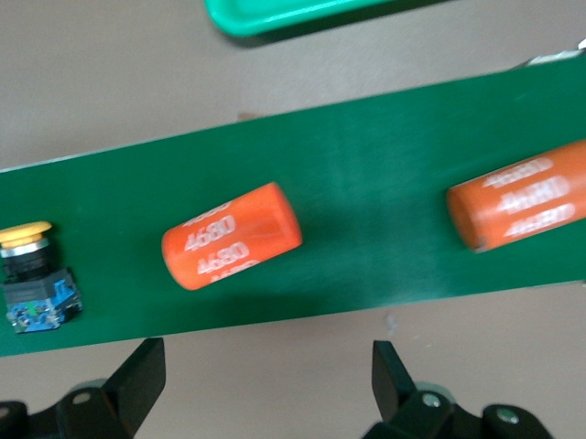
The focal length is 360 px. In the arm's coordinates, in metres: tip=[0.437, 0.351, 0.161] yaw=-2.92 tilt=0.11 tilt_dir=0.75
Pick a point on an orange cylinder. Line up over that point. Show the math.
Orange cylinder: pixel (534, 196)
Going straight down, the gripper lands at: (291, 279)
Gap right in the picture ≈ 0.142 m
Gap up in the picture ≈ 0.064 m
Picture right, in the arm's axes = (cos(yaw), sin(yaw)) = (cos(-2.92), sin(-2.92)) = (-0.976, -0.220)
Picture up, in the arm's axes = (-sin(yaw), cos(yaw)) = (0.220, -0.976)
Move = gap right × picture right + gap up × picture up = 0.142 × (-0.976, -0.220) + 0.064 × (0.220, -0.976) = (-0.125, -0.094) m
Goal = tip + move = (0.437, 0.351) + (-0.125, -0.094) = (0.312, 0.257) m
Length of the move = √((-0.125)² + (-0.094)²) = 0.156 m
Already lined up (within 0.02 m)? 0.156 ≥ 0.02, so no
